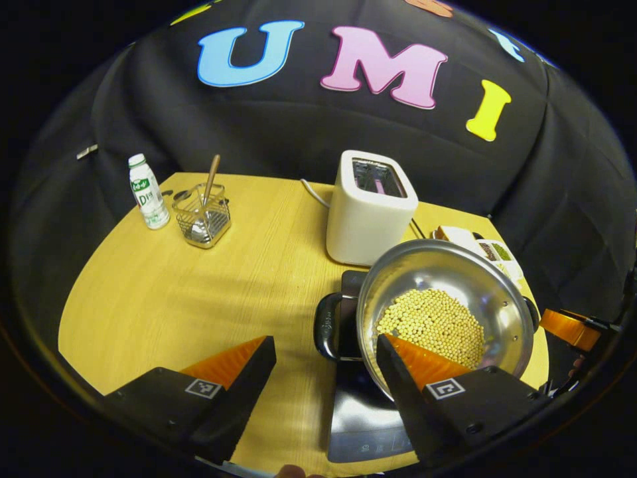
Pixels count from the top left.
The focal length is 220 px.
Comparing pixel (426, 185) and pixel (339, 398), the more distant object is pixel (426, 185).
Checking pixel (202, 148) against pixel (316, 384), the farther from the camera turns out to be pixel (202, 148).
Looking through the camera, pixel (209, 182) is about 37.6 cm away.
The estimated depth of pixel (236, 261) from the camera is 37.3 cm.
